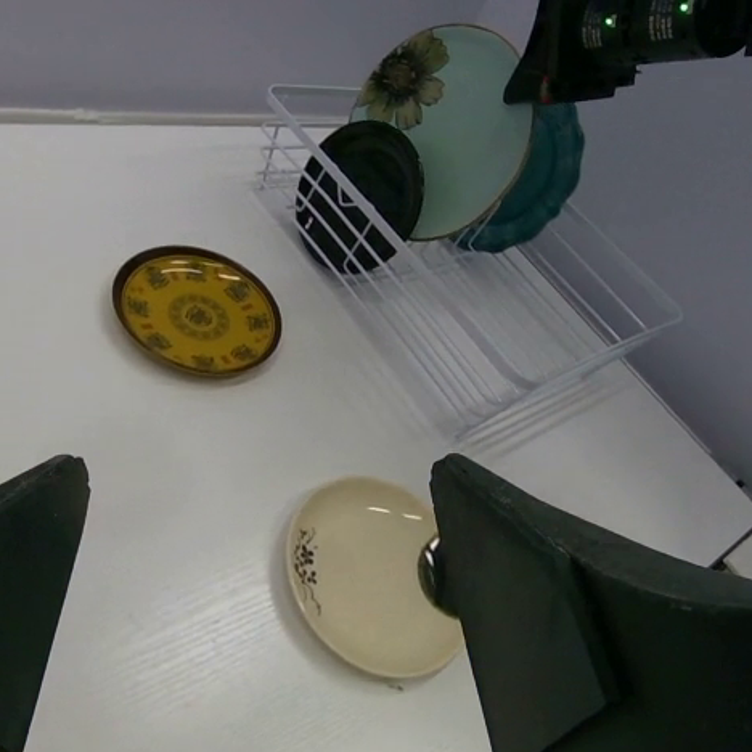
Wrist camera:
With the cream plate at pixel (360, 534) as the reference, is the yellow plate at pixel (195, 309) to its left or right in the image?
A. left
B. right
A

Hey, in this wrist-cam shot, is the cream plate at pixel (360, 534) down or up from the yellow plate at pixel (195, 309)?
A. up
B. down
B

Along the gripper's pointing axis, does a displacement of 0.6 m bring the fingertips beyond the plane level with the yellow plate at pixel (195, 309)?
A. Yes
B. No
A

